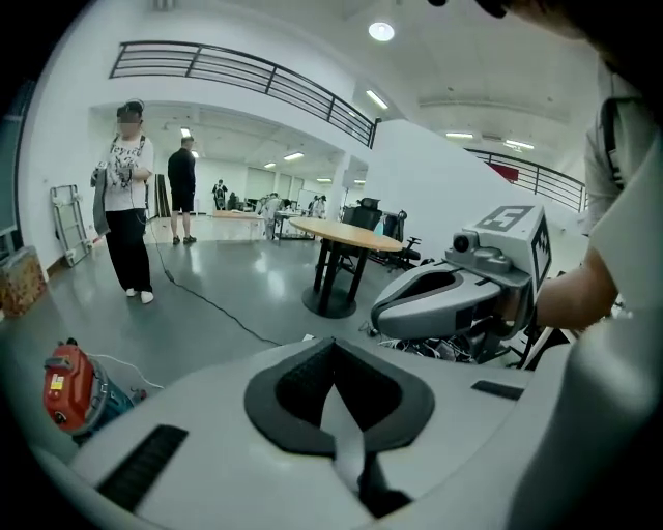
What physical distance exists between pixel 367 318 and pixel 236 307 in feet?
3.935

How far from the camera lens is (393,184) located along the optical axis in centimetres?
345.3

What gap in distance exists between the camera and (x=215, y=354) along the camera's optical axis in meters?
0.755

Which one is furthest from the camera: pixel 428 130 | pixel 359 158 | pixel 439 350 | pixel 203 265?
pixel 359 158

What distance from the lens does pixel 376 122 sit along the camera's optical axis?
3.604 meters

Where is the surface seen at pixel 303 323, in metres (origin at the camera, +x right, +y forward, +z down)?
(-0.238, 1.225, 0.502)

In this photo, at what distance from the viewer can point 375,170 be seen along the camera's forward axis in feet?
12.421

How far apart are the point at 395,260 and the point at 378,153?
295.0cm

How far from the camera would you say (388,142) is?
3.384 m

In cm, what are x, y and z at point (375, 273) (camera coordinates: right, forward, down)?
(75.1, 265.4, 19.8)

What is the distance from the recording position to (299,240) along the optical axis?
148.13 inches

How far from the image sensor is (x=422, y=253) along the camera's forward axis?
3.097 meters

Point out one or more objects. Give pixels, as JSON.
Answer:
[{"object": "person", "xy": [125, 213]}, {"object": "vacuum", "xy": [67, 385]}]

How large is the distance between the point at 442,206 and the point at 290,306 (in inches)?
131.56

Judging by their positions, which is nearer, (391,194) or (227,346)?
(227,346)

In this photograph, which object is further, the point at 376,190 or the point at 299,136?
the point at 376,190

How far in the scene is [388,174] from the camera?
3.503 m

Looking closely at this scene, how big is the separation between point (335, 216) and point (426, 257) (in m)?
2.394
